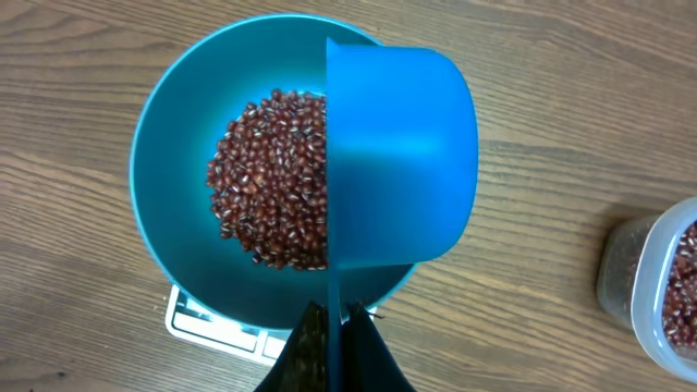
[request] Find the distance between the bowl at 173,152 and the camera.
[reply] approximately 0.21 m
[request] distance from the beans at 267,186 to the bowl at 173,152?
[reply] approximately 0.06 m
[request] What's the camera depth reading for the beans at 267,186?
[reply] approximately 0.23 m
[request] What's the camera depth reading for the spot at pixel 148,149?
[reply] approximately 0.19 m
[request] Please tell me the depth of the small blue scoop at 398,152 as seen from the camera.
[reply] approximately 0.09 m
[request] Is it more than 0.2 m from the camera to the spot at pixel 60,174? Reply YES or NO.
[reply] YES
